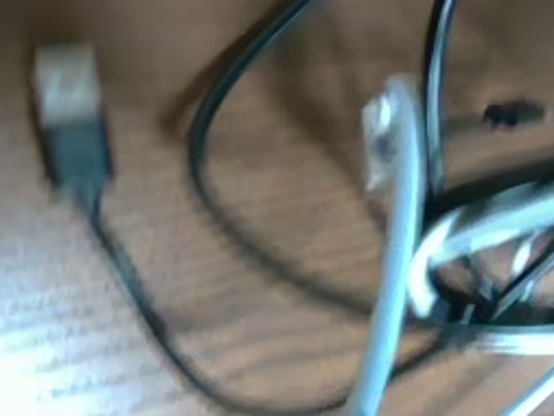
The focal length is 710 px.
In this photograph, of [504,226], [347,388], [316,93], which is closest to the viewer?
[504,226]

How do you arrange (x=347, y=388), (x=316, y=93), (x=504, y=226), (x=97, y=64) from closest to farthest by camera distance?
(x=504, y=226) < (x=97, y=64) < (x=316, y=93) < (x=347, y=388)

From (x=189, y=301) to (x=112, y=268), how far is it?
0.072 ft

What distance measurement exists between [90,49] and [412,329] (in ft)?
0.41

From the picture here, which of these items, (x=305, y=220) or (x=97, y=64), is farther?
(x=305, y=220)

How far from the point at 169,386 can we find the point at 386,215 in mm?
77

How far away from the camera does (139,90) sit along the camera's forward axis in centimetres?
16.5

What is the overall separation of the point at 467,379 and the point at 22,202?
15.4cm

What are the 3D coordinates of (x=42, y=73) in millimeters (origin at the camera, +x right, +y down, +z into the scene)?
(-49, -28, 154)

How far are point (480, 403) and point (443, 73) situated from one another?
0.11 metres

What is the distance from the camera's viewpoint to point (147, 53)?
164 mm

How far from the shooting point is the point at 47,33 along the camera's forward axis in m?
0.15

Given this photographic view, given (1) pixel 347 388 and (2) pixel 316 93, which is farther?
(1) pixel 347 388

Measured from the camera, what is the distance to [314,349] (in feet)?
0.66

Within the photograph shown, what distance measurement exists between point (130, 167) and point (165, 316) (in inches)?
1.49

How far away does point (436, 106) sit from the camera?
0.20 m

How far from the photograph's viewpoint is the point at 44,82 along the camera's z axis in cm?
15.4

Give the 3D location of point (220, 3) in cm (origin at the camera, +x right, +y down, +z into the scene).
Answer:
(-1.3, -4.9, 17.1)

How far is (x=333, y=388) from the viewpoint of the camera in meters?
0.21

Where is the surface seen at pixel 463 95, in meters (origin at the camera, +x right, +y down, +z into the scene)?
(0.057, -0.034, 0.215)

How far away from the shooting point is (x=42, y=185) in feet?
0.52

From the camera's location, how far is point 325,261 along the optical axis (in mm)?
198

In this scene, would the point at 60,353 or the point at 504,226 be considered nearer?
the point at 504,226
